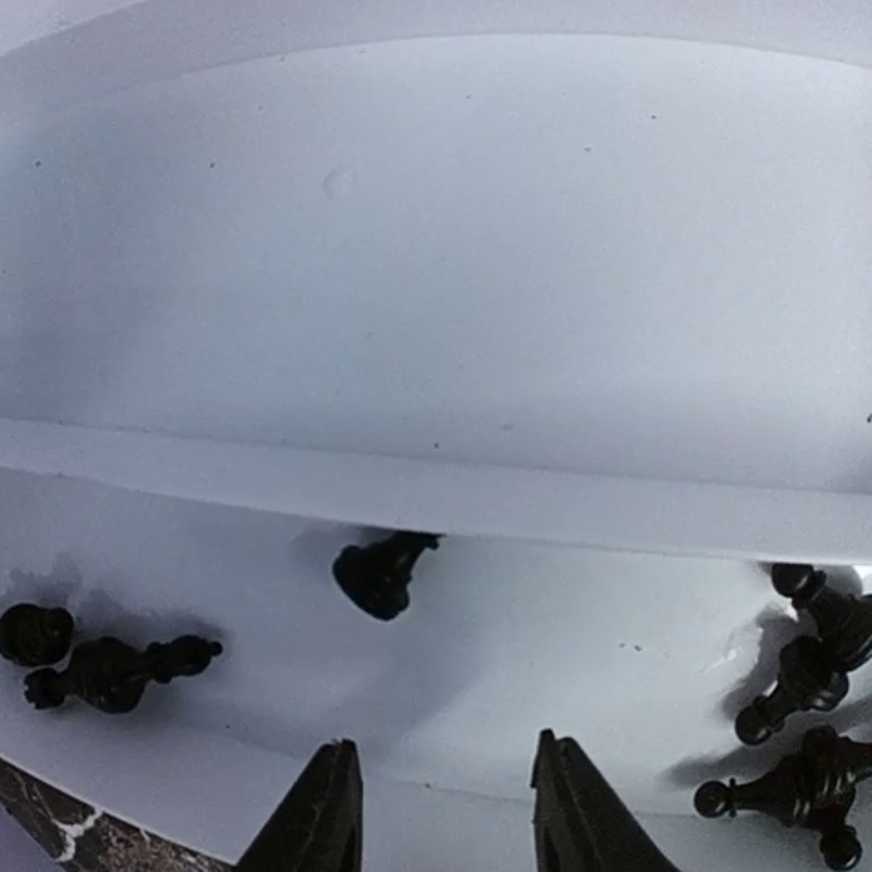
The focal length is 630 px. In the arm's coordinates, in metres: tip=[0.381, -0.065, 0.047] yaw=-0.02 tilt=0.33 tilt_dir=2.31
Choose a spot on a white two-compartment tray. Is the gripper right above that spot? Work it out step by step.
White two-compartment tray: at (568, 289)
Going straight down, the gripper lands at: (480, 680)
Gap right in the picture ≈ 0.015 m
Gap up in the picture ≈ 0.075 m
Picture right, in the arm's axes = (cos(yaw), sin(yaw)) = (cos(-0.02), sin(-0.02)) = (1.000, -0.020)
Picture up, in the arm's axes = (-sin(yaw), cos(yaw)) = (0.020, 1.000)
Move = gap right × picture right + gap up × picture up = 0.015 × (1.000, -0.020) + 0.075 × (0.020, 1.000) = (0.017, 0.075) m
Goal = tip + move = (0.381, -0.065) + (0.017, 0.075) = (0.398, 0.010) m
Length of the move = √(0.017² + 0.075²) = 0.077 m
Lined up (within 0.02 m)? 0.077 ≥ 0.02, so no
